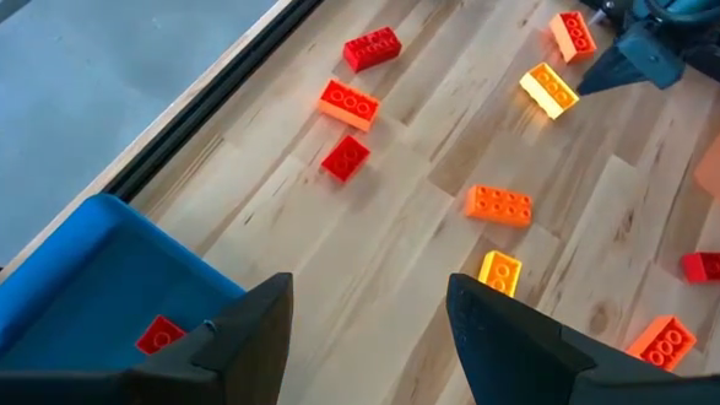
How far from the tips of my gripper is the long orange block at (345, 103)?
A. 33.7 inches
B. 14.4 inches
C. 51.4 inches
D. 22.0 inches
B
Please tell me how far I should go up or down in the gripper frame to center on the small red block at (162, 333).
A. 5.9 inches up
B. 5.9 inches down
B
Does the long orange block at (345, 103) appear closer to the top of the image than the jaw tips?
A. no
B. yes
B
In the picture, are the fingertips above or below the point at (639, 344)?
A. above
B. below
A
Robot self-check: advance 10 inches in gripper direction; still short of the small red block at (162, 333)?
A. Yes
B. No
B
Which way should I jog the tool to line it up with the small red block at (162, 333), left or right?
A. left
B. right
A
